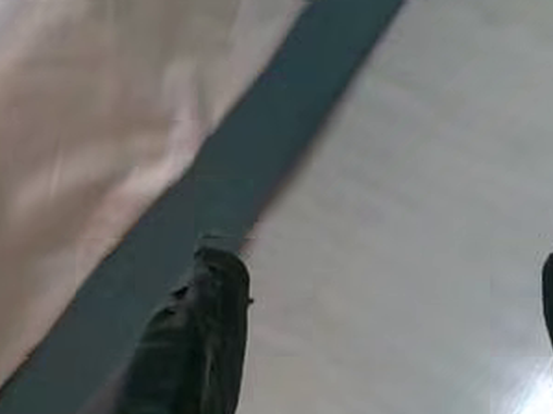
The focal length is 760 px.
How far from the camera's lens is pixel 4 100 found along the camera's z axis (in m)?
0.540

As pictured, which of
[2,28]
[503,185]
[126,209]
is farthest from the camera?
[503,185]

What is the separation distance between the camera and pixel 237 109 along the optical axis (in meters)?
0.781

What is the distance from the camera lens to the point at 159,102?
26.22 inches

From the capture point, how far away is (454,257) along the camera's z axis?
2.791 ft

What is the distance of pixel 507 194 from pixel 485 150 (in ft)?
0.214

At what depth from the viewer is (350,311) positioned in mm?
865

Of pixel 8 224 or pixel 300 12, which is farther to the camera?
pixel 300 12

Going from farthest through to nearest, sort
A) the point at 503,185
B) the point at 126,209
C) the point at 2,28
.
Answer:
the point at 503,185, the point at 126,209, the point at 2,28

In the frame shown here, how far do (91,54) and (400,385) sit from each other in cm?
47.2

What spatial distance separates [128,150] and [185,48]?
10.2cm

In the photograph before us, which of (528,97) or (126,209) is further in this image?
(528,97)

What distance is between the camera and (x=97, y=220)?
2.163 ft

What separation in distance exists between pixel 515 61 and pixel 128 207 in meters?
0.531

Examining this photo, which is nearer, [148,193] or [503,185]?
[148,193]

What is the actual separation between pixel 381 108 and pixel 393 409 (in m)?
0.387

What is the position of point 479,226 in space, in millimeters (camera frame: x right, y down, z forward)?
(235, 22, 856)

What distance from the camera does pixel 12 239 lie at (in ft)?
1.912

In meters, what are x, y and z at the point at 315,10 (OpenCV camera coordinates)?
(0.043, -0.211, 0.808)

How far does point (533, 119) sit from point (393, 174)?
181 millimetres

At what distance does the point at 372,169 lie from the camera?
93.7cm

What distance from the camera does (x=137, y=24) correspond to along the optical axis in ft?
2.025

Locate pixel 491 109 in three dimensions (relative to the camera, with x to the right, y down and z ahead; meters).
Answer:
(0.265, -0.120, 0.915)
